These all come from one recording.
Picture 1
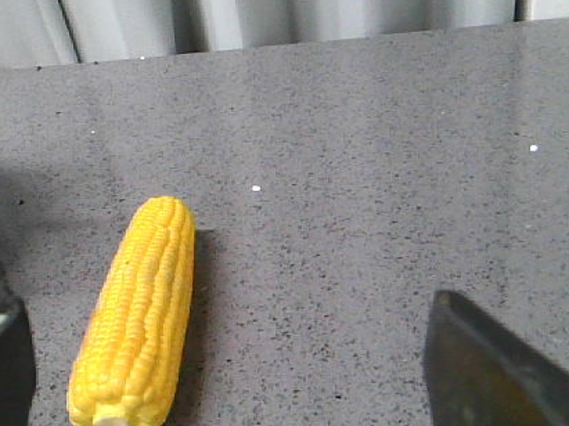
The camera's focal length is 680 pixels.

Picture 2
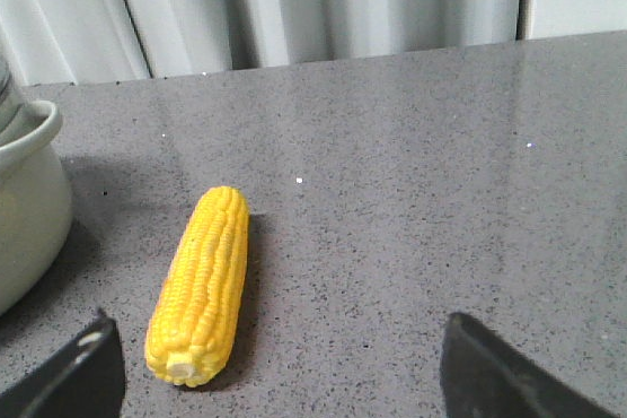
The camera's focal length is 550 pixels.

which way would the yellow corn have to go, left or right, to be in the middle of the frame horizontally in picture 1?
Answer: right
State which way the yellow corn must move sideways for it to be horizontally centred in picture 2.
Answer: right
